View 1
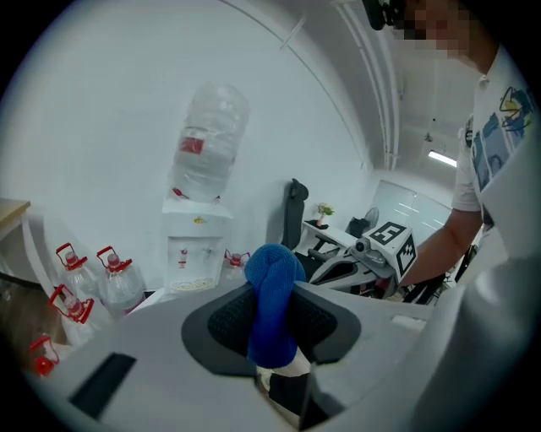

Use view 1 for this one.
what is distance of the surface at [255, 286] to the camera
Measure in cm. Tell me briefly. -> Roughly 9.4 centimetres from the viewpoint.
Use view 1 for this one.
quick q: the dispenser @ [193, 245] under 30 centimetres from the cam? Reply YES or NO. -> NO
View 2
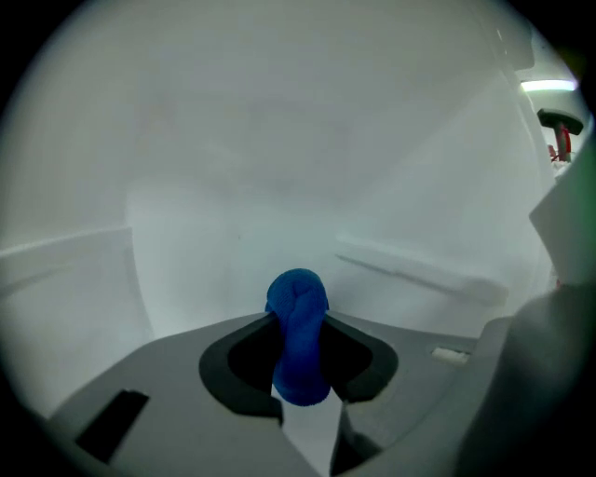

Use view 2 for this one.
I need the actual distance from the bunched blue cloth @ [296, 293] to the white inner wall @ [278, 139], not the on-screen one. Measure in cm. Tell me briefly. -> That's roughly 13.3 centimetres.
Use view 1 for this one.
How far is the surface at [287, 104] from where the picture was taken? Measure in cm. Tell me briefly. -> 79.2 centimetres, roughly.
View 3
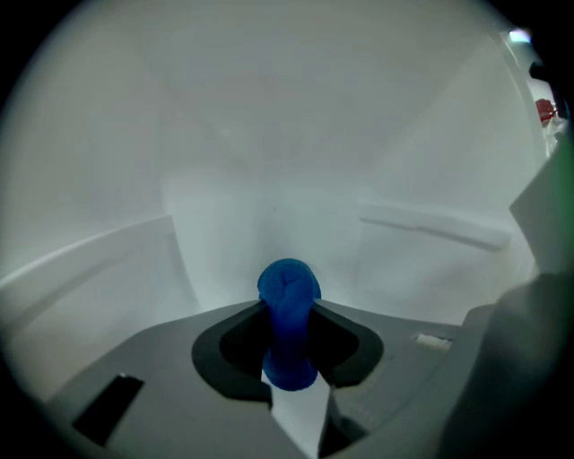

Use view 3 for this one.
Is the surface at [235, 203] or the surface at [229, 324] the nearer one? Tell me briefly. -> The surface at [229, 324] sits closer.
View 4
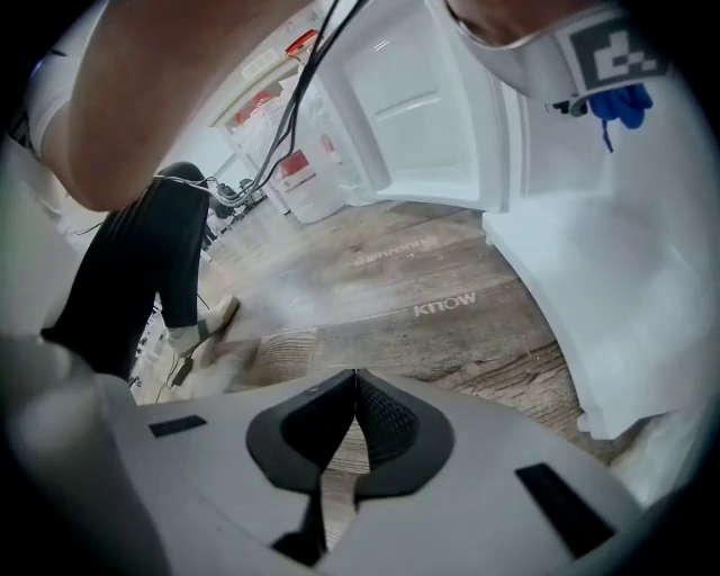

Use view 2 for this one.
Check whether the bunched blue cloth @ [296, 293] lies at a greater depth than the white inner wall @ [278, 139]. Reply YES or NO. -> NO
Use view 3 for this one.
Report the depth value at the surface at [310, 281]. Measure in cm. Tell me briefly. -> About 9.7 centimetres from the camera.
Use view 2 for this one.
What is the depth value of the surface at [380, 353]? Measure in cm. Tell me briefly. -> Approximately 4.6 centimetres.
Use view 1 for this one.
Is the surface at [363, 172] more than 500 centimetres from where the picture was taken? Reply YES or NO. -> NO
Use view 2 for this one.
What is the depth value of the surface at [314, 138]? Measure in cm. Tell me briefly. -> Roughly 12.1 centimetres.
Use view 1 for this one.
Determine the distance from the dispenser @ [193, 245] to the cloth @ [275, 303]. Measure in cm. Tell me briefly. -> I'd say 55.6 centimetres.
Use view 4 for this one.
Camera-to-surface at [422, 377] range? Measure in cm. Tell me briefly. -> Roughly 17.1 centimetres from the viewpoint.
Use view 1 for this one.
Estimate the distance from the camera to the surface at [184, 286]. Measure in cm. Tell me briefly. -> The surface at [184, 286] sits about 53.4 centimetres away.
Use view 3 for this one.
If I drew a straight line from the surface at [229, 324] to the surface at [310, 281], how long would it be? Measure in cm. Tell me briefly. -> roughly 6.2 centimetres
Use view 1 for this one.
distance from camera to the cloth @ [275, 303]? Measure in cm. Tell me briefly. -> It's about 8.6 centimetres away.
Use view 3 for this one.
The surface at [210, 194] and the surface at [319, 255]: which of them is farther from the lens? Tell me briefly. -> I'd go with the surface at [319, 255].
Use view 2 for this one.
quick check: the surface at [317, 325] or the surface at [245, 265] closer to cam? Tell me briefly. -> The surface at [317, 325], it seems.
